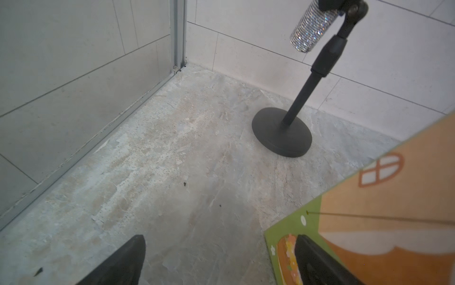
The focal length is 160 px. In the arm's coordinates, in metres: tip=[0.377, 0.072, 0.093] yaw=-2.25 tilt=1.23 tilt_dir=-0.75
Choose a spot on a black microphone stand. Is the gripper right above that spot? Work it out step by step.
Black microphone stand: at (283, 133)
Spot straight below the gripper: (205, 263)
Error right in the picture ≈ 0.126 m
Error up in the picture ≈ 0.185 m
Picture right, in the arm's axes = (cos(yaw), sin(yaw)) = (cos(-2.25), sin(-2.25)) = (-0.628, -0.778)
Picture up, in the arm's axes = (-sin(yaw), cos(yaw)) = (0.778, -0.628)
Move = error right * picture right + error up * picture up = 0.126 * (-0.628, -0.778) + 0.185 * (0.778, -0.628) = (0.065, -0.214) m
New position = tip + move = (0.377, 0.072) + (0.065, -0.214) = (0.442, -0.142) m
Length of the move = sqrt(0.065^2 + (-0.214)^2) = 0.224 m
Lined up (within 0.02 m)? 0.224 >= 0.02, so no
